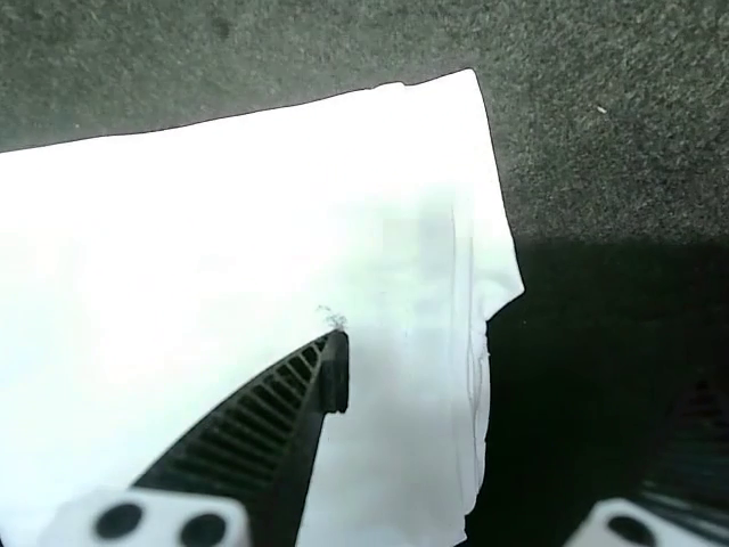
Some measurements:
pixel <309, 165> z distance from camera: 148 millimeters
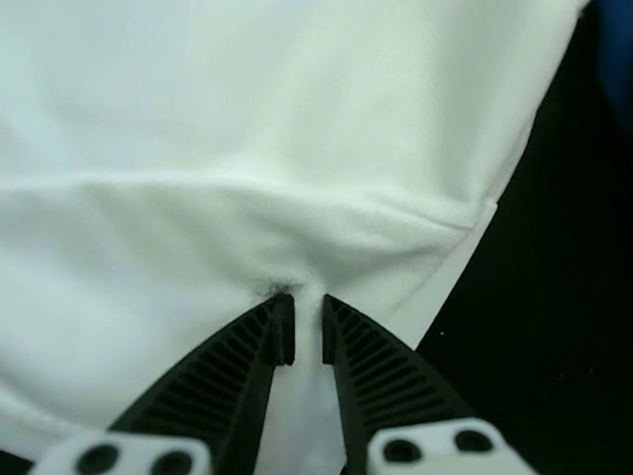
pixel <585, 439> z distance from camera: 142 millimeters
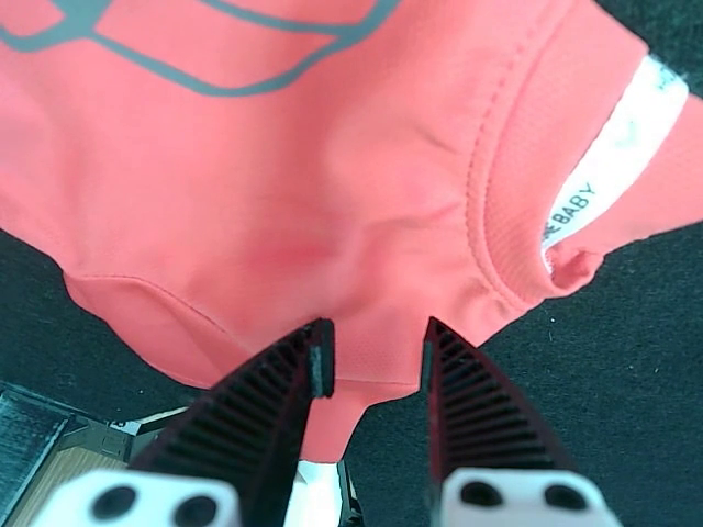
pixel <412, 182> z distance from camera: 120 millimeters
